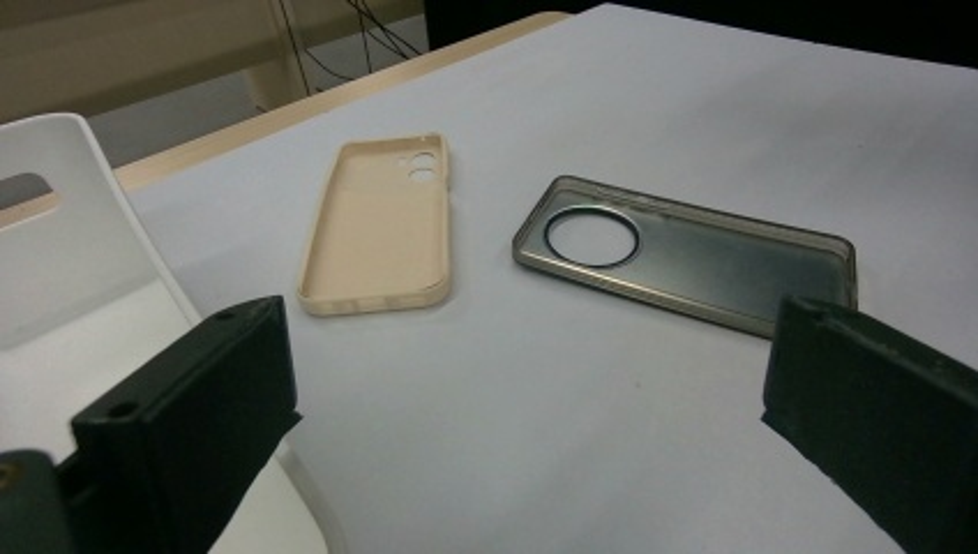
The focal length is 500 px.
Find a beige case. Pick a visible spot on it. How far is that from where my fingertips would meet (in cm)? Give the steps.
Where the fingertips would meet: pixel (533, 306), depth: about 11.2 cm
Beige case: pixel (374, 261), depth: about 28.3 cm
Ahead = object depth - fingertip depth = 28.3 - 11.2 = 17.1 cm
Right of the fingertips: about -7.4 cm
Down from the fingertips: about -1.5 cm
Distance = sqrt(ahead^2 + right^2 + down^2) = sqrt(17.1^2 + (-7.4)^2 + (-1.5)^2) = 18.7 cm
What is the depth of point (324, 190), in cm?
32.8
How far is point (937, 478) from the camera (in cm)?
6.2
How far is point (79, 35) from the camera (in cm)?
124.3
